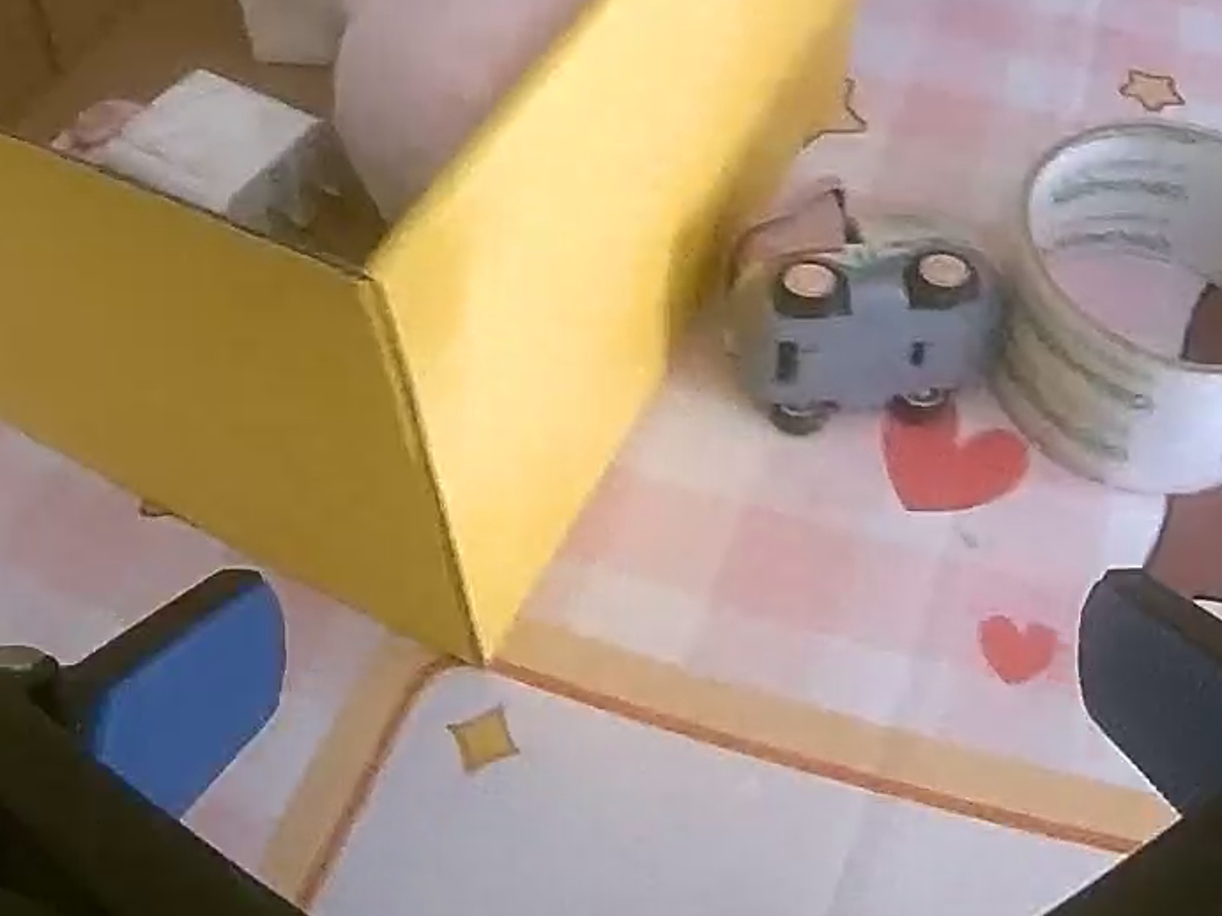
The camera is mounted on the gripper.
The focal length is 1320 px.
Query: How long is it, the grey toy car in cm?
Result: Roughly 6.0 cm at its longest.
